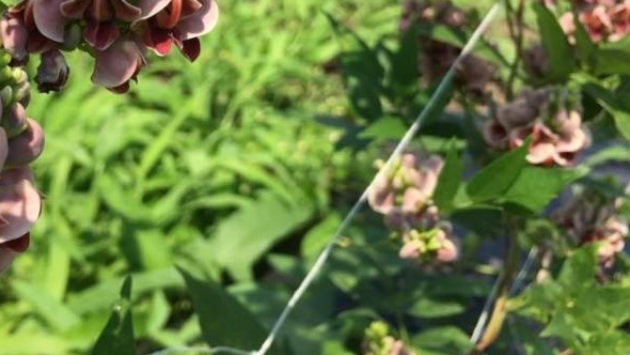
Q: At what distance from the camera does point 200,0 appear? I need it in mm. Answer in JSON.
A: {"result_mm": 377}
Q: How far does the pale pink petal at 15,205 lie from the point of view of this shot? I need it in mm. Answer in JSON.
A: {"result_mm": 359}
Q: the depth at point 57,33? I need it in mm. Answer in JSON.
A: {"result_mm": 372}
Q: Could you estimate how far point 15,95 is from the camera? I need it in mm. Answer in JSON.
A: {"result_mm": 365}
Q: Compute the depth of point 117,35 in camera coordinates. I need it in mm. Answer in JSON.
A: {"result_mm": 377}
